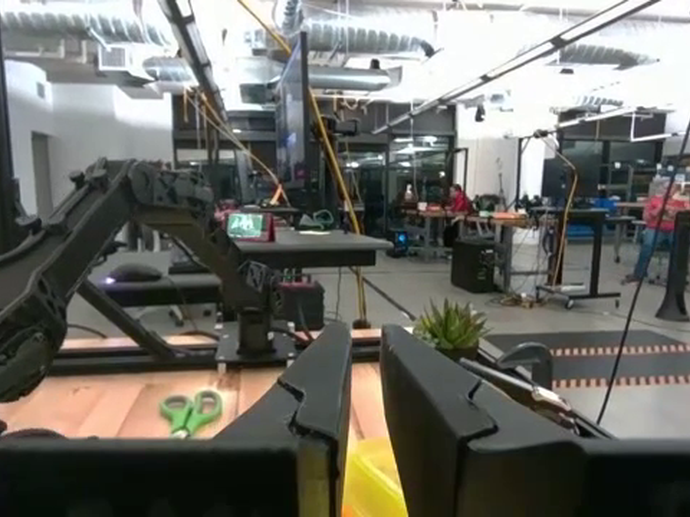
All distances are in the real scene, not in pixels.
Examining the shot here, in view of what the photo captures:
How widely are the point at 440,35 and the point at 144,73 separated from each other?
120.28 inches

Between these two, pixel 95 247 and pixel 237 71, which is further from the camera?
pixel 237 71

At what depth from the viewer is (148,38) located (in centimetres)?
415.1

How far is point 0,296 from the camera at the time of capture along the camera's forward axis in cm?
28.9

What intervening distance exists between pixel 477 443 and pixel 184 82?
5.683 m

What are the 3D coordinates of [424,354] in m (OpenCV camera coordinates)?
(0.015, 0.018, 0.087)

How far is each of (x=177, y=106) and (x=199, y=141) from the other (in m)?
0.464

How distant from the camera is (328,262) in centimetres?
128.5

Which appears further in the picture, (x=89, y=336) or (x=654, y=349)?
(x=654, y=349)

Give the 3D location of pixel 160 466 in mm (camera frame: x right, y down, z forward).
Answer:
(-14, 16, 34)

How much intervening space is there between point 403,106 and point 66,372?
18.432 feet

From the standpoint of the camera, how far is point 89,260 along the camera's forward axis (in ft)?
1.172

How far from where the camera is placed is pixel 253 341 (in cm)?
75.5

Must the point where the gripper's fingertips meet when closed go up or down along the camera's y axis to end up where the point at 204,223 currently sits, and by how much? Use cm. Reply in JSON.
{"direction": "up", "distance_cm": 5.8}

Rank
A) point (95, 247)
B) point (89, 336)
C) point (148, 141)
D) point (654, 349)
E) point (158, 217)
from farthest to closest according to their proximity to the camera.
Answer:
point (148, 141) > point (654, 349) > point (89, 336) > point (158, 217) > point (95, 247)

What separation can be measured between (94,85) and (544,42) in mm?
4761

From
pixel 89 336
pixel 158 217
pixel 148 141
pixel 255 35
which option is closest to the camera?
pixel 158 217

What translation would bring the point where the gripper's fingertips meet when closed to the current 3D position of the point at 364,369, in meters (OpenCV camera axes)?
(0.025, 0.162, 0.646)

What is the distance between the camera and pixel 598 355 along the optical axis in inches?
125.23

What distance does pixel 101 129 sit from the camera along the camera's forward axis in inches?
204.39

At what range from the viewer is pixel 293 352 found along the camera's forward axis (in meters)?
0.760

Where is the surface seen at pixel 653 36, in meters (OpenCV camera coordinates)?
(3.049, -2.198, 4.690)

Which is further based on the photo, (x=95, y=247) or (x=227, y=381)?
(x=227, y=381)

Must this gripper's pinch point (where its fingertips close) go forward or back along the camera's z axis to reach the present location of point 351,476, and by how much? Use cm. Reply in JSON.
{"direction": "forward", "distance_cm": 31.8}

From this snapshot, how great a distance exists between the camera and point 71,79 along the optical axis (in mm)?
5045

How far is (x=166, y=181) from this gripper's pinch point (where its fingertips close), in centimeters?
38.1

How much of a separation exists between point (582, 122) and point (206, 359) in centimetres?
607.9
